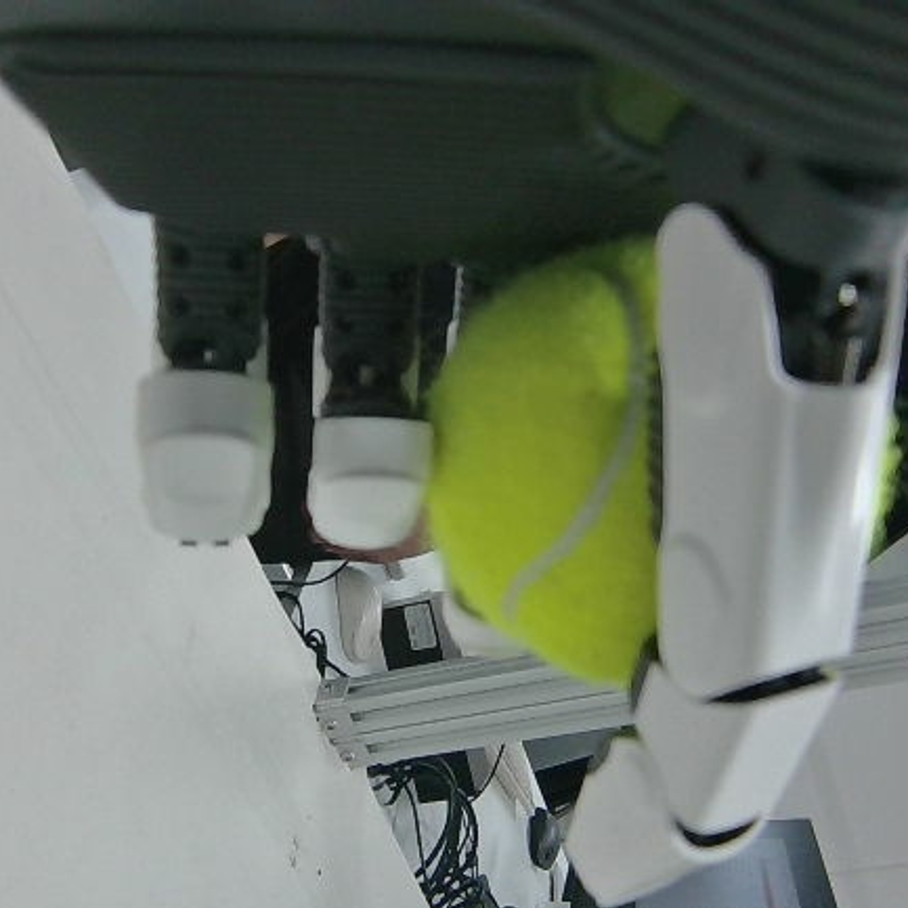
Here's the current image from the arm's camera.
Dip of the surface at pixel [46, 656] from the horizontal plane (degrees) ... 0 degrees
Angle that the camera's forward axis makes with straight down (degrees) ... 77 degrees
